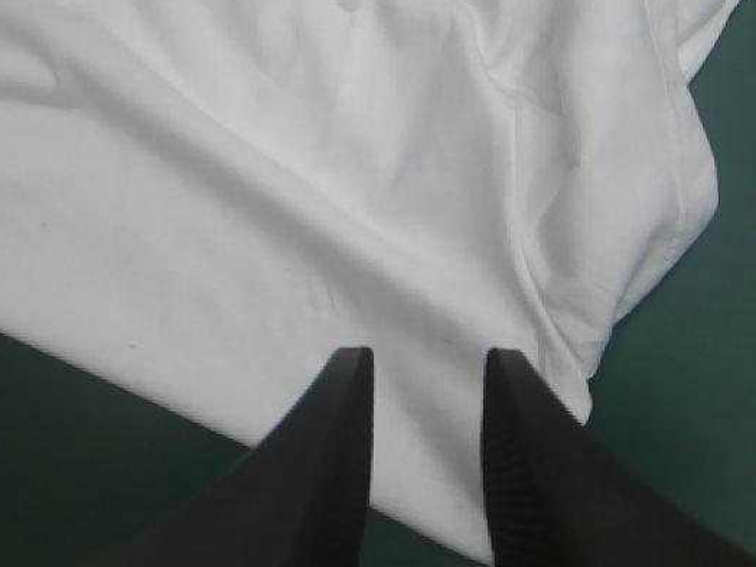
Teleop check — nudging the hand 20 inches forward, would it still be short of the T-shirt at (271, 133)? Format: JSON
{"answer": false}
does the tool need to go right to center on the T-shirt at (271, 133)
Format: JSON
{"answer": false}
